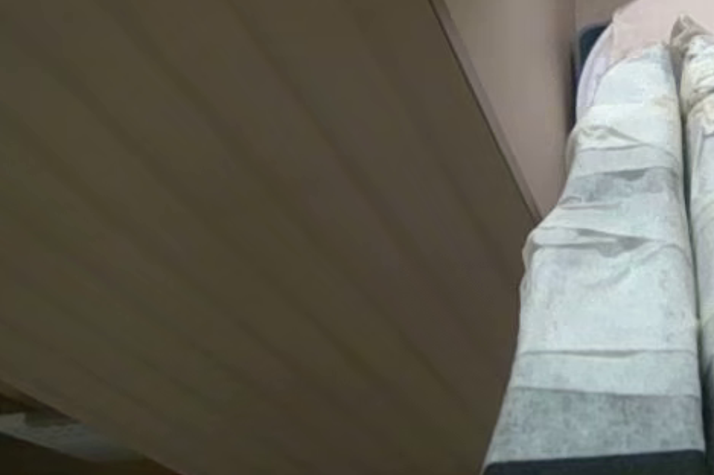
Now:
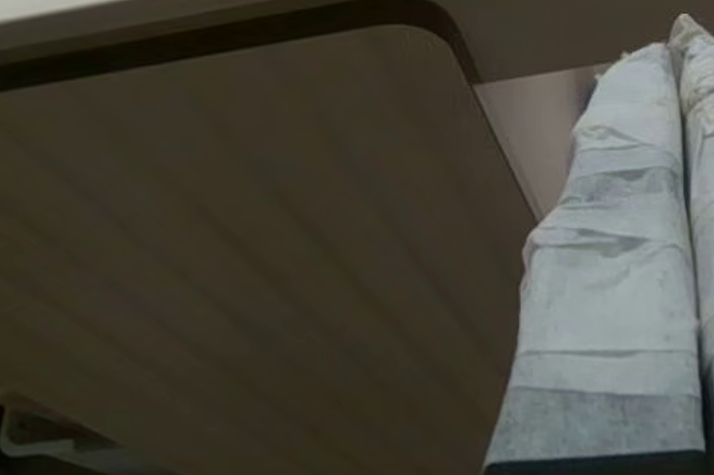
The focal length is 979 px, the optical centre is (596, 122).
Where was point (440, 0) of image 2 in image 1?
out of view
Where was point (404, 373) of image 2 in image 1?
[365, 335]
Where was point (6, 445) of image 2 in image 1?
out of view
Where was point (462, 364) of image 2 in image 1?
[427, 325]
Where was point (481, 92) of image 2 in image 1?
out of view
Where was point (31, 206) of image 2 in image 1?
out of view
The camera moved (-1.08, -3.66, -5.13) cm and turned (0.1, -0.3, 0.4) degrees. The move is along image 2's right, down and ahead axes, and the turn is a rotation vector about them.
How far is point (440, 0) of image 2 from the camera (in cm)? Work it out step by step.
In image 1: out of view, so can't triangulate
Depth by eye: about 38.7 cm
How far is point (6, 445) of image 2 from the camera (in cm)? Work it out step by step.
In image 1: out of view, so can't triangulate
Depth by eye: about 96.8 cm
